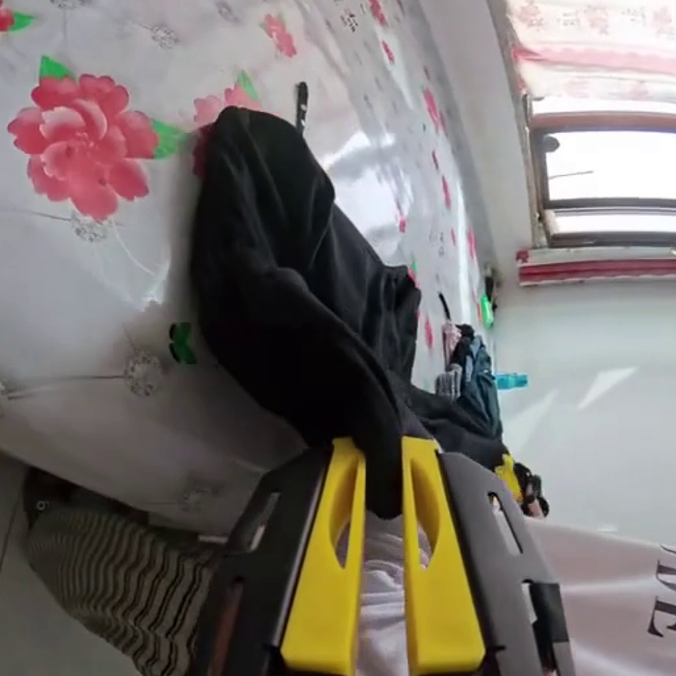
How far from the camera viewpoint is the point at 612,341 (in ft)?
5.250

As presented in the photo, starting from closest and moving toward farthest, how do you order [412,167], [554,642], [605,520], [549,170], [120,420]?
[554,642]
[120,420]
[412,167]
[605,520]
[549,170]

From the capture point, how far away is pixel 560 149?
67.28 inches

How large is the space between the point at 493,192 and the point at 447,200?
64.7 centimetres

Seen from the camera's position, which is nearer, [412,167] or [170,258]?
[170,258]

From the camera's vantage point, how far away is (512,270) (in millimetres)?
2079

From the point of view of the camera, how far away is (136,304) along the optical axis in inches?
9.22

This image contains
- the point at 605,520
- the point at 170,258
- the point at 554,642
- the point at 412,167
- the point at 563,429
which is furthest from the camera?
the point at 563,429

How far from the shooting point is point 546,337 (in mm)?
1817

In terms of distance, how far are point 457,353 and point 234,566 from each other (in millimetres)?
999

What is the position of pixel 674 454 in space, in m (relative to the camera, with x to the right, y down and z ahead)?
(1.450, 0.408, 1.120)

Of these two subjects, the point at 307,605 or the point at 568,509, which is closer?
the point at 307,605

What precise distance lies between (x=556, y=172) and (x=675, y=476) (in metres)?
1.708

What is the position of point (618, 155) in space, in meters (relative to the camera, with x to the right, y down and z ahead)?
(1.440, -1.113, 1.583)

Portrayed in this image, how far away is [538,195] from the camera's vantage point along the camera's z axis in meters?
1.748

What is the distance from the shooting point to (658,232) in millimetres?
1320

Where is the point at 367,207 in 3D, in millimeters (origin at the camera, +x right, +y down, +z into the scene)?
(45, -223, 625)

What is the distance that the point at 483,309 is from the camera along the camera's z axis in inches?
70.71

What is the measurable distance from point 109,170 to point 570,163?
225.6cm

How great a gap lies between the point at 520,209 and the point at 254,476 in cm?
194.8

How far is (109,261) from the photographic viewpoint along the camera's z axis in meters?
0.221

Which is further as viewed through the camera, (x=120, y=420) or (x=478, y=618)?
(x=120, y=420)

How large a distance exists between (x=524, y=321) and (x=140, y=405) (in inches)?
82.37
